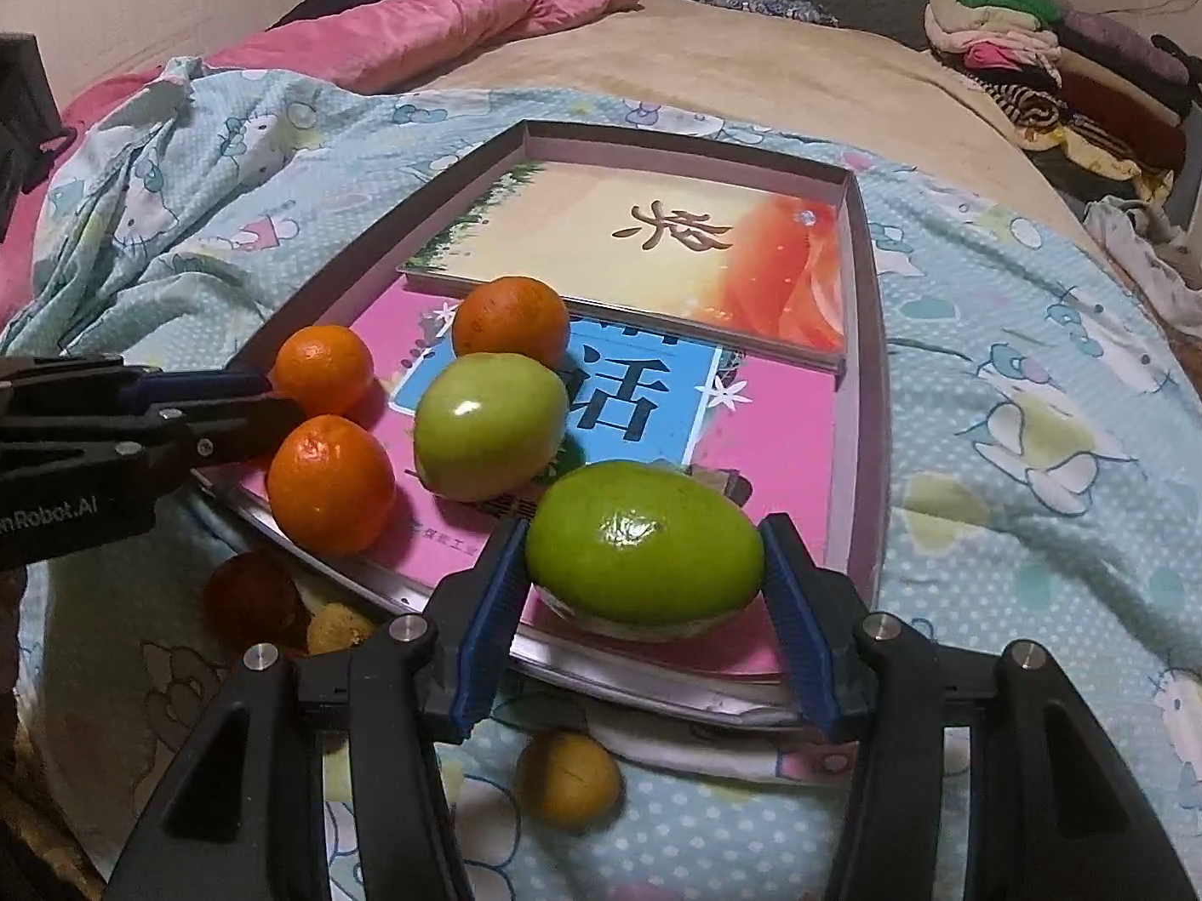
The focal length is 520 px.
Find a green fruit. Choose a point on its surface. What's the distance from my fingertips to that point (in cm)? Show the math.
Where the fingertips would meet: at (652, 535), depth ≈ 12.9 cm
Green fruit: at (645, 540), depth ≈ 9.8 cm
Forward = object depth − fingertip depth = 9.8 − 12.9 = -3.1 cm
Right of the fingertips ≈ -0.2 cm
Down from the fingertips ≈ -0.8 cm
Total distance = √(forward² + right² + down²) = √((-3.1)² + (-0.2)² + (-0.8)²) = 3.2 cm
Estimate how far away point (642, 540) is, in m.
0.098
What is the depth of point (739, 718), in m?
0.089
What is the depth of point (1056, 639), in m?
0.127
